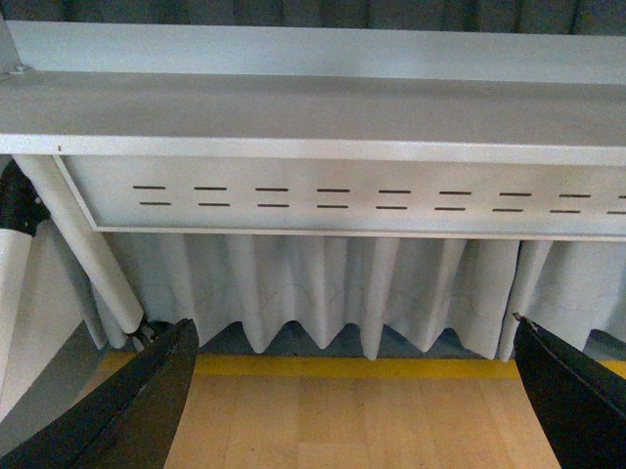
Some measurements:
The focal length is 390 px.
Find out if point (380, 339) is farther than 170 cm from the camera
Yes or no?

no

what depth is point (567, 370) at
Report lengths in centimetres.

7.8 cm

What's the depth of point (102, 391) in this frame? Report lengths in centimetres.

7.2 cm

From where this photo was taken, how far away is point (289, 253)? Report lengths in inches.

29.7 in

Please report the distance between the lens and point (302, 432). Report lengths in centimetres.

69.1 cm

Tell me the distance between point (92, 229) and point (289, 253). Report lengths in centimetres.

34.2 cm

